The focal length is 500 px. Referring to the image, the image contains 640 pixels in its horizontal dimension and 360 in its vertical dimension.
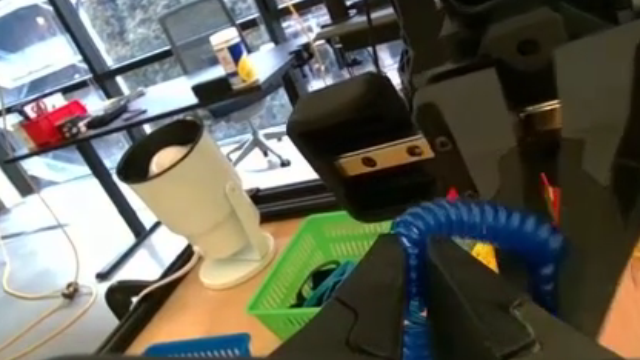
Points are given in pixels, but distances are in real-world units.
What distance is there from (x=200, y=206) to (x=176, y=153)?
0.074 meters

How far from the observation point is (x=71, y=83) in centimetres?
397.9

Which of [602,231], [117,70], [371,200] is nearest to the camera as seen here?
[602,231]

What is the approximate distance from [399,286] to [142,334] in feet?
1.929

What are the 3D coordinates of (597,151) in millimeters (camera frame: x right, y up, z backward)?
(68, 7, -117)

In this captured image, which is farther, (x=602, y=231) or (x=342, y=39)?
(x=342, y=39)

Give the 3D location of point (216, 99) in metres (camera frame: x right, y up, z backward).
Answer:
(-0.408, 0.324, -2.030)

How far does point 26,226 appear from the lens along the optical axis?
4074mm

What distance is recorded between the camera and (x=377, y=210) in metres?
0.205

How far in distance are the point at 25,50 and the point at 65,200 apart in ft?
3.905

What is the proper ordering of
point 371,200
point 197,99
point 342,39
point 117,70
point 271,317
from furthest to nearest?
point 117,70 → point 197,99 → point 342,39 → point 271,317 → point 371,200

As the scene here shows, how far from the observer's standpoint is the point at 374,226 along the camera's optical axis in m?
0.540

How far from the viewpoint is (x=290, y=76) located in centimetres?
222.1

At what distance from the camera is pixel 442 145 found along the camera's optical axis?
0.157 meters

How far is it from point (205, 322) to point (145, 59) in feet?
11.247

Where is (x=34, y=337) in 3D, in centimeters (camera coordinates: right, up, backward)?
(-135.8, -75.4, -251.3)

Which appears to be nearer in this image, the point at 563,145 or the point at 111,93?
the point at 563,145

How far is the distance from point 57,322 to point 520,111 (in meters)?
2.845

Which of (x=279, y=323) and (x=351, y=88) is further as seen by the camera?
(x=279, y=323)

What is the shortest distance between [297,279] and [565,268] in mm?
435

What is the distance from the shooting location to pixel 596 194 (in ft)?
0.364

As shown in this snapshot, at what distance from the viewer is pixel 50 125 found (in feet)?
8.020

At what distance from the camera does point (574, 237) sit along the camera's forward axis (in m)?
0.109
